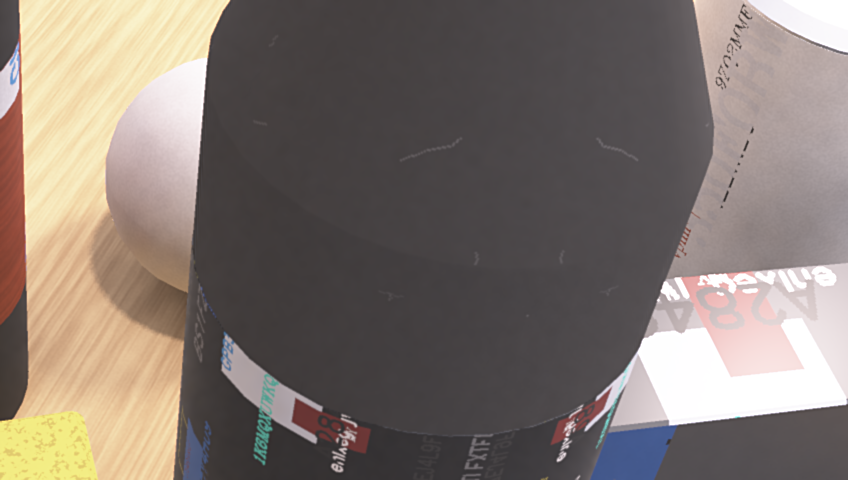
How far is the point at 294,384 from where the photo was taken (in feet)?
0.764

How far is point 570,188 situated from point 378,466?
5.8 centimetres

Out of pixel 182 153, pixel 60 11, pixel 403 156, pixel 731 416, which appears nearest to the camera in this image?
pixel 403 156

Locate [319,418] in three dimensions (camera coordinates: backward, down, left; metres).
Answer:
(-0.235, 0.027, 0.016)

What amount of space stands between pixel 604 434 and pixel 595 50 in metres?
0.085

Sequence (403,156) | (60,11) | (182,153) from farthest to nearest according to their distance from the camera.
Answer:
(60,11)
(182,153)
(403,156)

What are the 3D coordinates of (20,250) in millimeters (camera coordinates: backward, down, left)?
(-375, 2, 96)

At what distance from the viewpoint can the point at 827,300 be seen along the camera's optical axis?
1.116 ft

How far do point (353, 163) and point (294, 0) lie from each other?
2.3 cm

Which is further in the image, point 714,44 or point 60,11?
point 60,11

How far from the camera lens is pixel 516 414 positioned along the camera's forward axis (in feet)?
0.763

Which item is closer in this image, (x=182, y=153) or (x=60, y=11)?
(x=182, y=153)

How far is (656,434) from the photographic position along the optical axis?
310 millimetres

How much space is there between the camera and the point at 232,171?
220 millimetres

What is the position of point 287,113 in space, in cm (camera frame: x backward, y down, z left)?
(-20.9, -1.7, 1.8)

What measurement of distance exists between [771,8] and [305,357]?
218 mm

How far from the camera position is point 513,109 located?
20.0 centimetres

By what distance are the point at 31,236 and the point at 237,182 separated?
0.821ft

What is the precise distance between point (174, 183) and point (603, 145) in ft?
0.708

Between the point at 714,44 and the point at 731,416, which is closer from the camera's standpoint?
the point at 731,416

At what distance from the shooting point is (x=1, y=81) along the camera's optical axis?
33.0 centimetres

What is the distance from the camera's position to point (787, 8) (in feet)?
1.316

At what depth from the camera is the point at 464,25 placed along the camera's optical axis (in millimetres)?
196
